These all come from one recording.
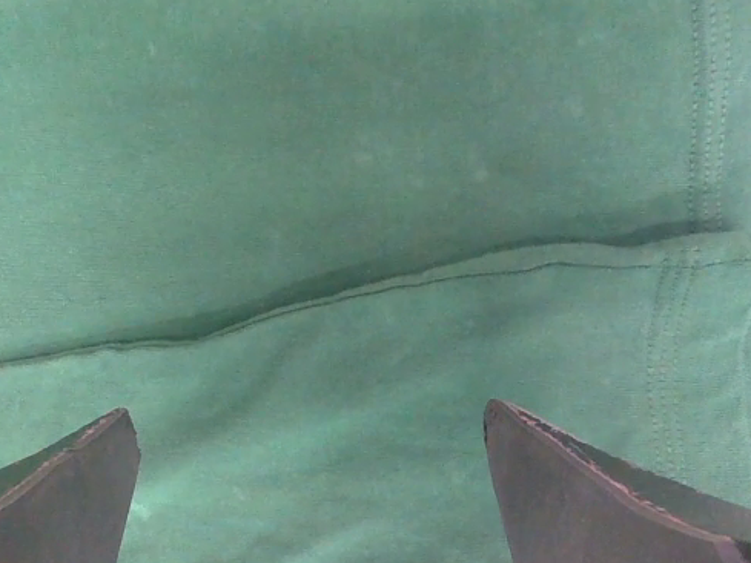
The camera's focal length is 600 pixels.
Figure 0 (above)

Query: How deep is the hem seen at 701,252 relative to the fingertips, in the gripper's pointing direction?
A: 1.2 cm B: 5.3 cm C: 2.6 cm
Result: C: 2.6 cm
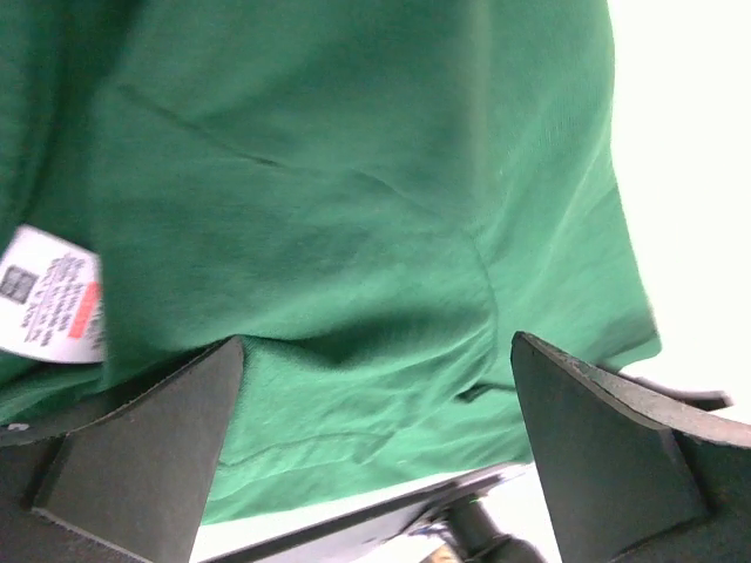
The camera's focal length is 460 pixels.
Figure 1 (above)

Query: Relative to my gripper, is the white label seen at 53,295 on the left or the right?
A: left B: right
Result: A: left
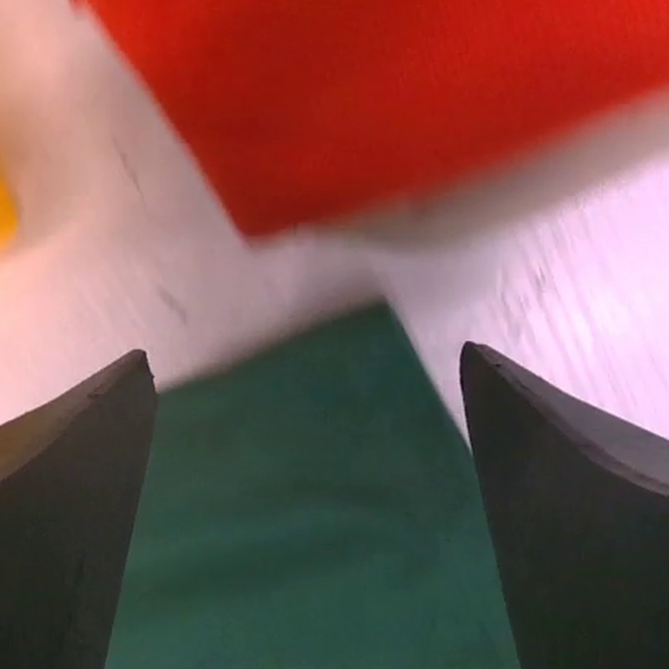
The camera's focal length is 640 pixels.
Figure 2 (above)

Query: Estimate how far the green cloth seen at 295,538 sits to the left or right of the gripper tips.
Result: Left: 0.5 cm.
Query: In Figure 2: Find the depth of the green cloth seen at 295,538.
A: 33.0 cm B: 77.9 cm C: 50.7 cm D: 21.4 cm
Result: D: 21.4 cm
